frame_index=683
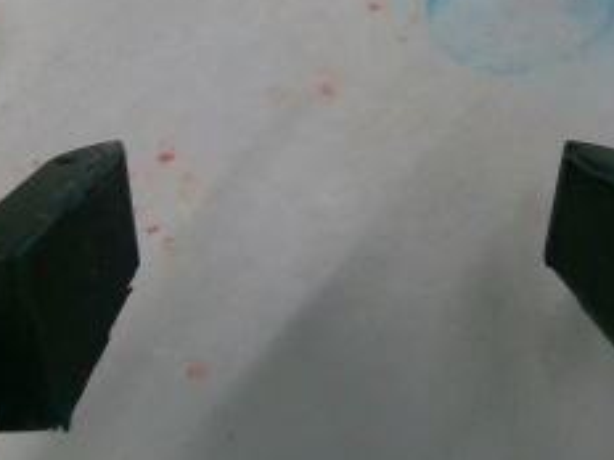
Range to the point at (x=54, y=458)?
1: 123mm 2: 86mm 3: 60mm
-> 1: 123mm
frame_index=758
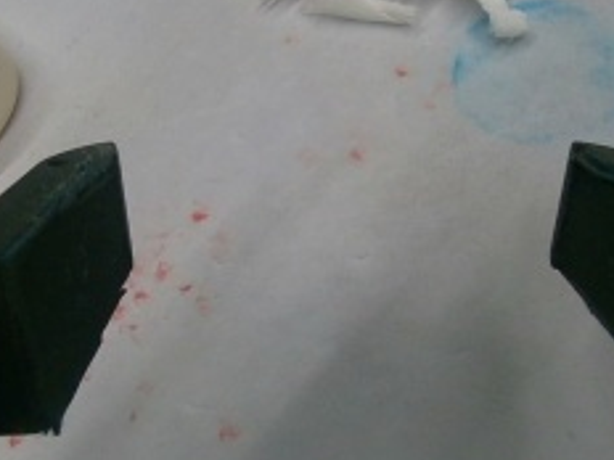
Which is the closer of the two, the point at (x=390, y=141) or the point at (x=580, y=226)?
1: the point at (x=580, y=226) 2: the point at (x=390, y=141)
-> 1: the point at (x=580, y=226)
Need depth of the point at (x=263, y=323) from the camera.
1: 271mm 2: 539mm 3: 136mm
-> 3: 136mm
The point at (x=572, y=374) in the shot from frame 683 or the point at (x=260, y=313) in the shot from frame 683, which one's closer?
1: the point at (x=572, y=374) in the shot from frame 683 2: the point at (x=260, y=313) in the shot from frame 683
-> 1: the point at (x=572, y=374) in the shot from frame 683
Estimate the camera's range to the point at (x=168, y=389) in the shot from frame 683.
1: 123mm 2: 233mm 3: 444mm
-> 1: 123mm
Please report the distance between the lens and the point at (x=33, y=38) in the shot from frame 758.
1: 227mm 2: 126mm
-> 1: 227mm
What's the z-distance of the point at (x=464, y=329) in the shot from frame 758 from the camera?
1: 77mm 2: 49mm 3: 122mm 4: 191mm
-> 3: 122mm
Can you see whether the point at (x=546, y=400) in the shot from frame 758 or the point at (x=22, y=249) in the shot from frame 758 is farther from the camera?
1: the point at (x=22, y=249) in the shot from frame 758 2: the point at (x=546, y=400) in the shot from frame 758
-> 2: the point at (x=546, y=400) in the shot from frame 758
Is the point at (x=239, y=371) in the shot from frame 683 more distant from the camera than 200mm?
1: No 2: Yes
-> 1: No
